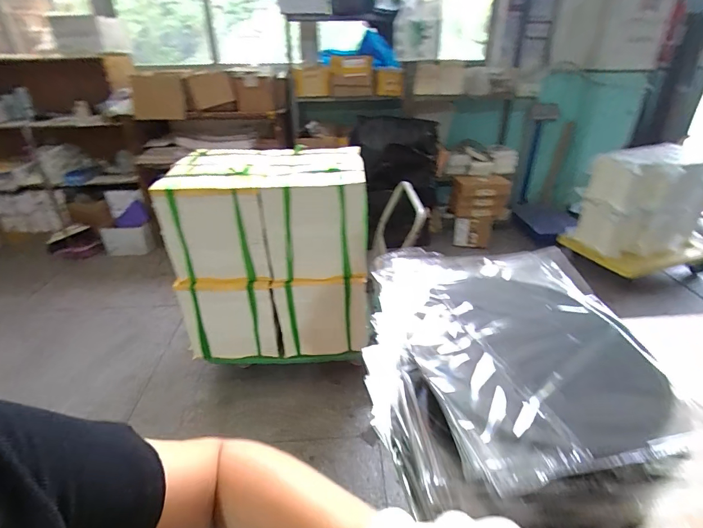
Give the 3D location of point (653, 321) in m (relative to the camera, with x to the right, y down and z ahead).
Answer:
(0.663, 0.125, 0.823)

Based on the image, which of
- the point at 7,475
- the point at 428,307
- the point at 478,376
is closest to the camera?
the point at 7,475

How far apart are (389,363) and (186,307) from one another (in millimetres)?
1244

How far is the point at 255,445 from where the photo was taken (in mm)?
340

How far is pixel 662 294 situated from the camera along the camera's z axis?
215.6cm

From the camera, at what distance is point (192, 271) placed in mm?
1448

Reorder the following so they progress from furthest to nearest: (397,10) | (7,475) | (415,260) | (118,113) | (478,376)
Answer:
1. (118,113)
2. (397,10)
3. (415,260)
4. (478,376)
5. (7,475)

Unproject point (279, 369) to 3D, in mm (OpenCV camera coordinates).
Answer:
(-351, 511, 1821)

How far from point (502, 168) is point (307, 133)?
1406 millimetres

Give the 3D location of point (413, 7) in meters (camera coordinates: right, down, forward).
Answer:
(0.347, -1.431, 2.097)

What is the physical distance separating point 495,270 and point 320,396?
1339 mm

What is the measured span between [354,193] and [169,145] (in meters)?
1.805

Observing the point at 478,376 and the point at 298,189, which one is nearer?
the point at 478,376

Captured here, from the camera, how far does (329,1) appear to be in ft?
7.614

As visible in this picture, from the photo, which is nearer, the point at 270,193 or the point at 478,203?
the point at 270,193

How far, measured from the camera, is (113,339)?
2.055 m

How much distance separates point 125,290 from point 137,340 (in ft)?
1.579

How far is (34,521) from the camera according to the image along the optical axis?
18.6 cm

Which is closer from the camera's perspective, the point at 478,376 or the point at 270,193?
the point at 478,376

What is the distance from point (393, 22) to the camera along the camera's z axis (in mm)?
2231

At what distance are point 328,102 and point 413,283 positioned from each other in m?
2.323

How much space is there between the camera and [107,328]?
2.119 meters

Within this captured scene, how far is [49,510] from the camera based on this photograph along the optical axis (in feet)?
0.633
